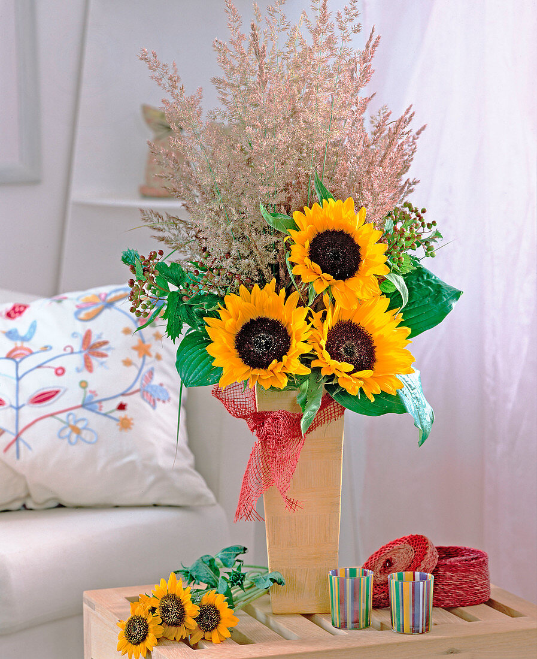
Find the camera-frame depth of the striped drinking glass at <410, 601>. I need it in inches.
58.5 in
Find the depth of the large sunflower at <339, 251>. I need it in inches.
56.6 in
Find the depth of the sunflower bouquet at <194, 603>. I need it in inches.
59.5 in
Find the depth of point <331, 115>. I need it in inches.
58.3 in
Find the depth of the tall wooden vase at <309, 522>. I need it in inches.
61.8 in
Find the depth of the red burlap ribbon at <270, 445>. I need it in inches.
60.2 in
